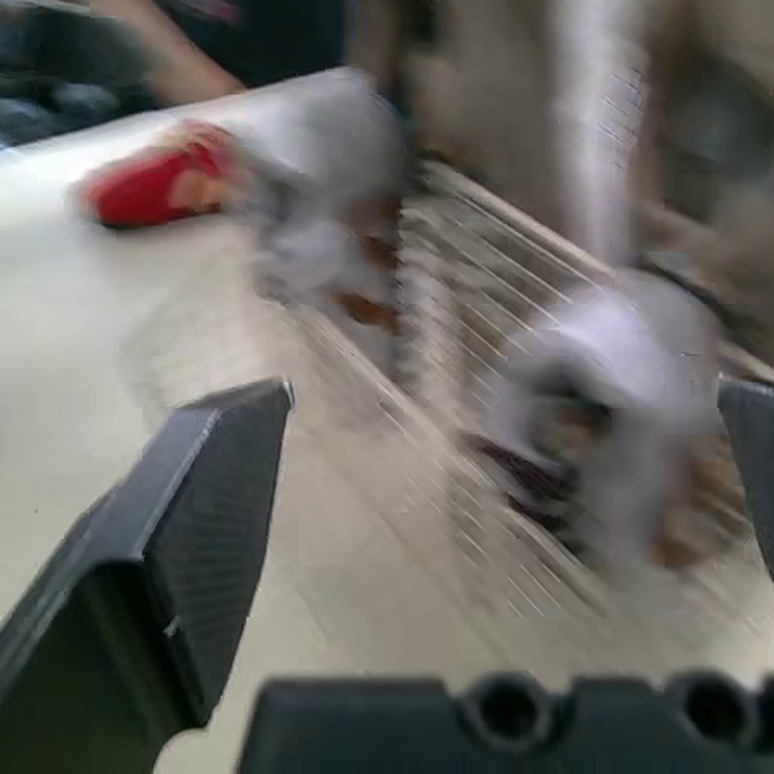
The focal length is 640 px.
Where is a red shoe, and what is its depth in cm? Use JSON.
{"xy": [173, 178], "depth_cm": 52.9}
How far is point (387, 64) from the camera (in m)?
0.266
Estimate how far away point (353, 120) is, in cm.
23.9
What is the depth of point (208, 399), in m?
0.085
